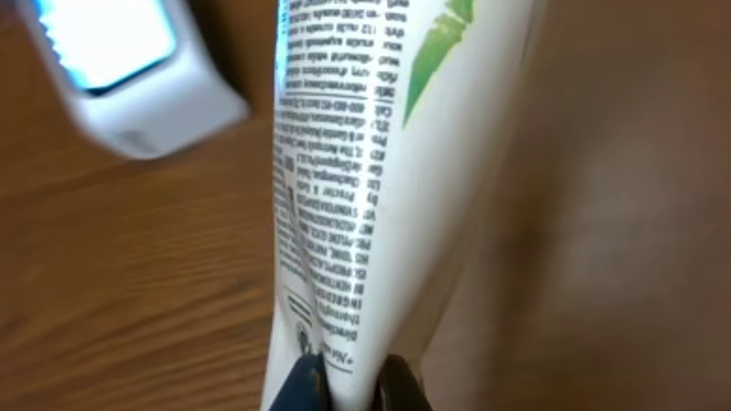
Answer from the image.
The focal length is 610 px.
Between the spot at pixel (x=134, y=282) and the spot at pixel (x=653, y=132), the object deeper in the scene is the spot at pixel (x=134, y=282).
Relative to the spot at pixel (x=374, y=383), the spot at pixel (x=701, y=121) is further back by 229 millimetres.
The spot at pixel (x=203, y=229) lies at roughly 396 millimetres from the camera.
